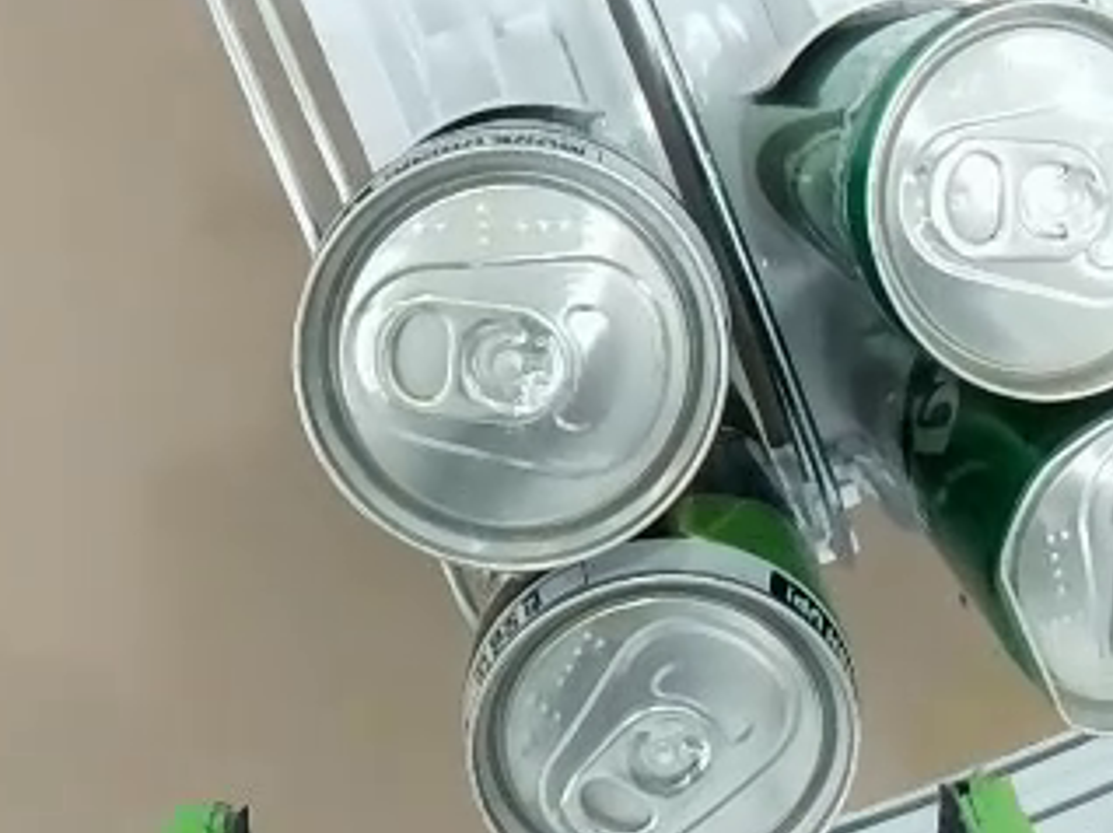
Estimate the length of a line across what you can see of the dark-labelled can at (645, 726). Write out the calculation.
Actual size ~ 5.4 cm
Endpoints: (485, 807), (839, 631)
Size in pixels = sqrt((839 - 485)**2 + (807 - 631)**2) = 395 px
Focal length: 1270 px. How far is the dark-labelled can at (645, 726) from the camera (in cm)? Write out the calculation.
Depth = focal length * actual size / size in pixels = 1270 * 5.4 / 395 = 17.4 cm
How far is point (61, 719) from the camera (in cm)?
35.1
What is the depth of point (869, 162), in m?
0.147
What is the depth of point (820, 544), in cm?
28.9
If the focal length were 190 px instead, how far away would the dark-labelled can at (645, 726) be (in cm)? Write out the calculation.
Depth = focal length * actual size / size in pixels = 190 * 5.4 / 395 = 2.6 cm
